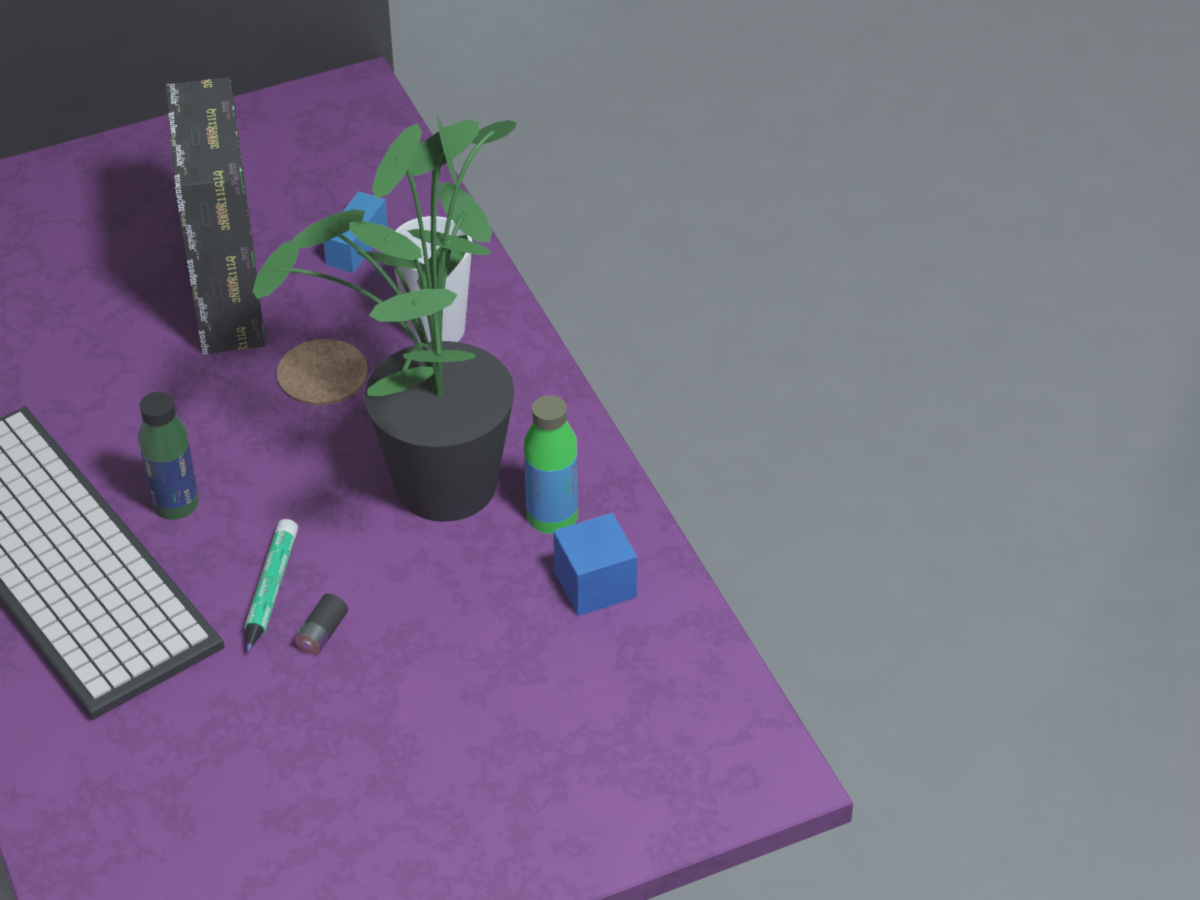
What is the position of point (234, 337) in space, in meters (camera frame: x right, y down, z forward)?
(-0.352, -0.108, 2.411)

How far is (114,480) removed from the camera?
2306mm

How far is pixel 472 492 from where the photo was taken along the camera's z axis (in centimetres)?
224.3

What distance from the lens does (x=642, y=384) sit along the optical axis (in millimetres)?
3287

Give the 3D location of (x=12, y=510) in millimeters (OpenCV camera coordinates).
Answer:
(-529, 55, 2258)

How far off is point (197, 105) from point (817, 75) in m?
1.574

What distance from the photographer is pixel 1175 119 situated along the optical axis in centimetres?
366.2

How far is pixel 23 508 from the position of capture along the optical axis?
7.426ft

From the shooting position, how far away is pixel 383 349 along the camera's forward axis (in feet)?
7.954

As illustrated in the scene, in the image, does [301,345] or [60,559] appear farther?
[301,345]

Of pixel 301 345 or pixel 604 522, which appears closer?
pixel 604 522

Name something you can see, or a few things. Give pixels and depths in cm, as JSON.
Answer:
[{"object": "marker", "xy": [270, 581], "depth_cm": 219.7}]

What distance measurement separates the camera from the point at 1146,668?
116.38 inches

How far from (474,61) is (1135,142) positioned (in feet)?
3.224

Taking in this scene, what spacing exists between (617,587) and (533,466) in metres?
0.130

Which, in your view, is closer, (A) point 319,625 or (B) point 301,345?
(A) point 319,625

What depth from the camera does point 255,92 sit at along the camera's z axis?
2.700 m

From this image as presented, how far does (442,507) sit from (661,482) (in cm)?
94.2
